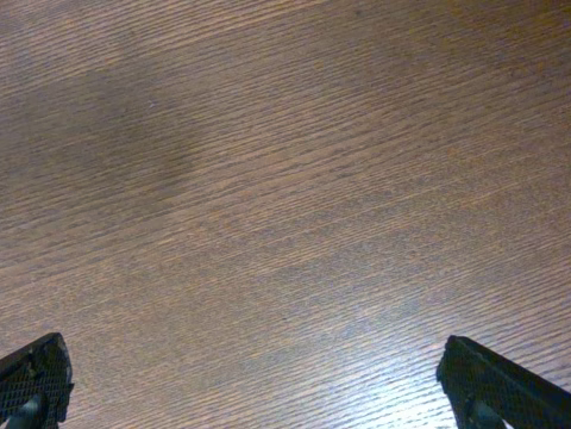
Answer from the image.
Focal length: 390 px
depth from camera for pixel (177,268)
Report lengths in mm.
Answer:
I'd estimate 210 millimetres.
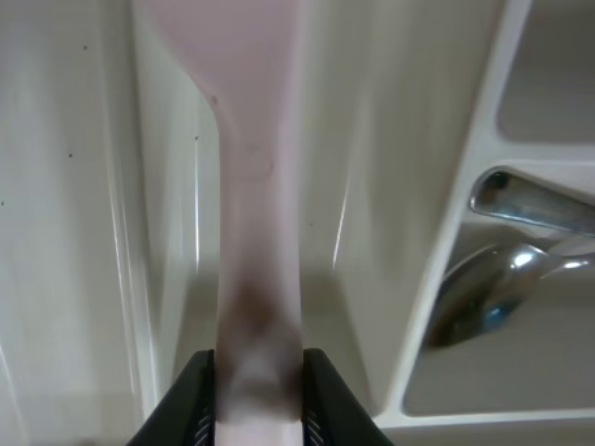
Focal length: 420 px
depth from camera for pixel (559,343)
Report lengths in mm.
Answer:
I'd estimate 183 millimetres.
